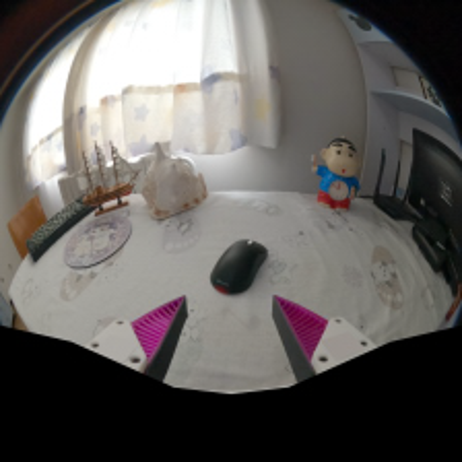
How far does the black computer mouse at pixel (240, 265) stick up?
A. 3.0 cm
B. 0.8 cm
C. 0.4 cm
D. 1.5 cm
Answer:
A.
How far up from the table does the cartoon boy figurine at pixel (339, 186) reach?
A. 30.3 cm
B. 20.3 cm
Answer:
B.
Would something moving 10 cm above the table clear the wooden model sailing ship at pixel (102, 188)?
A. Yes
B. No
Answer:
B.
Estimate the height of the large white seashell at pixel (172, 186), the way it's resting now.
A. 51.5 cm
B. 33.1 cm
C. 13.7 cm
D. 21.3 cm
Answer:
C.
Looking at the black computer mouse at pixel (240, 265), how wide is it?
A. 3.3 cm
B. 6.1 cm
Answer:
B.
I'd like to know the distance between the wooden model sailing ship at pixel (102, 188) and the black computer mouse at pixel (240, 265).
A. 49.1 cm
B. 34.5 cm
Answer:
A.
